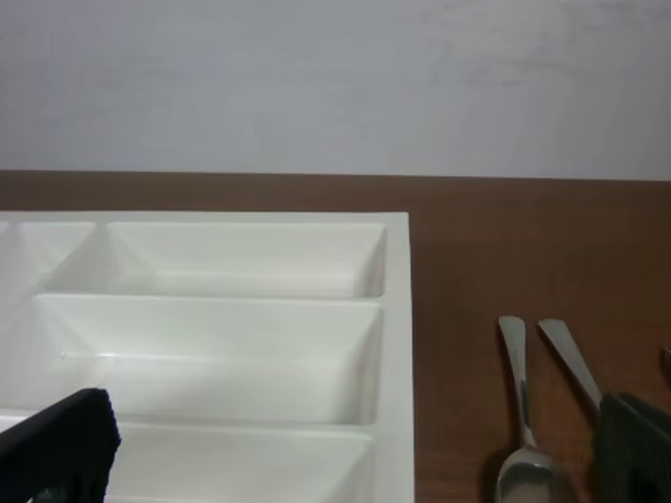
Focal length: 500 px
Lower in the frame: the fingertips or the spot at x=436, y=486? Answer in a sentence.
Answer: In the frame, the spot at x=436, y=486 appears lower than the fingertips.
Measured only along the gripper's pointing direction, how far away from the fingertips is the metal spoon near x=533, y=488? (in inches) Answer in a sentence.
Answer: The gripper's remaining advance to be level with the metal spoon near x=533, y=488 is 4.3 in.
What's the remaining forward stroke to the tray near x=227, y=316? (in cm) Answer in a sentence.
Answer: The tray near x=227, y=316 lies ahead of the gripper tips, along the gripper axis, by 20.8 cm.
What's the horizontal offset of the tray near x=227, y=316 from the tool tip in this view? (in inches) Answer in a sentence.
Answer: To line the gripper up with the tray near x=227, y=316, it needs to move 3.2 in to the left.
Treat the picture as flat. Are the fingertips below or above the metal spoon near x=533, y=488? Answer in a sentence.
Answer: In the picture, the fingertips are above the metal spoon near x=533, y=488.
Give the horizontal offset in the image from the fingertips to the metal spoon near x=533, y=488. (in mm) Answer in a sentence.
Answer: For the fingers to line up with the metal spoon near x=533, y=488, the hand should shift 95 mm to the right.
